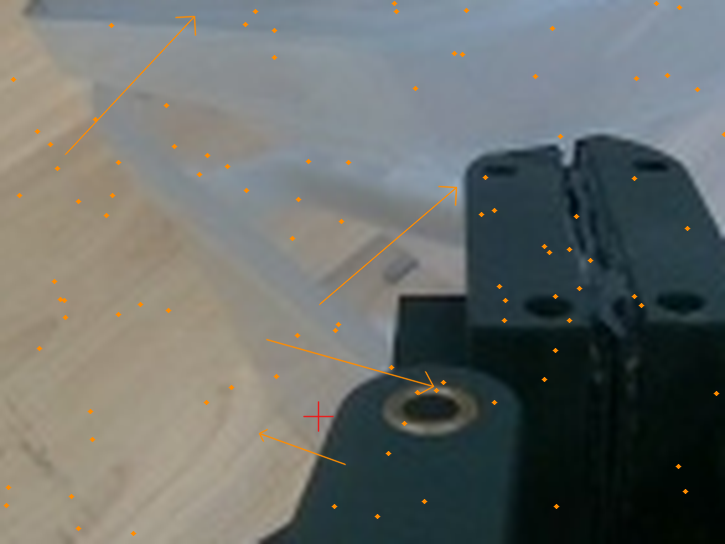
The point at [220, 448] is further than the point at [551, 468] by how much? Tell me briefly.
by 0.208 metres
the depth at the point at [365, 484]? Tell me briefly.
Somewhere near 0.072 metres.
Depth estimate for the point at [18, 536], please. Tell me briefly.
Close to 0.291 metres.
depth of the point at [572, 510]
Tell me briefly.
Around 0.088 metres.
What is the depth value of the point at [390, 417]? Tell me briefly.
Approximately 0.079 metres.
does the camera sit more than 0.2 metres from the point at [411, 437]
nope
